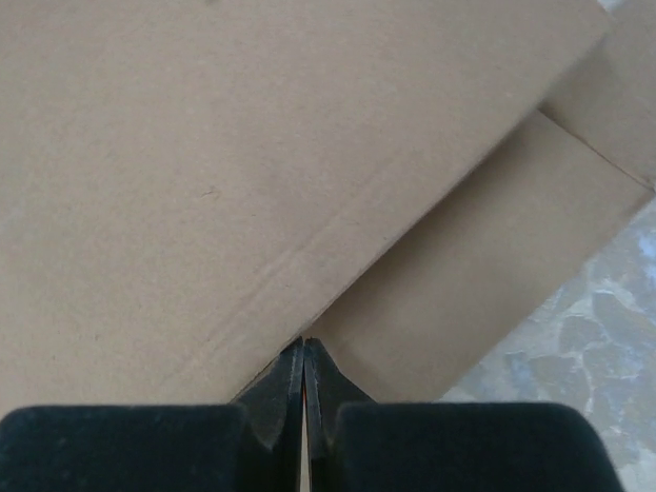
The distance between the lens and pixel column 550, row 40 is 12 cm.
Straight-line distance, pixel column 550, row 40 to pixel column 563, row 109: 5 cm.
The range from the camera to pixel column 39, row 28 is 16 cm.
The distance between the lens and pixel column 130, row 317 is 14 cm.
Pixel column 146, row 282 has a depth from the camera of 14 cm.
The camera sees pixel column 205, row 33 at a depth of 14 cm.
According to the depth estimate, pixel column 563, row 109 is 17 cm from the camera.
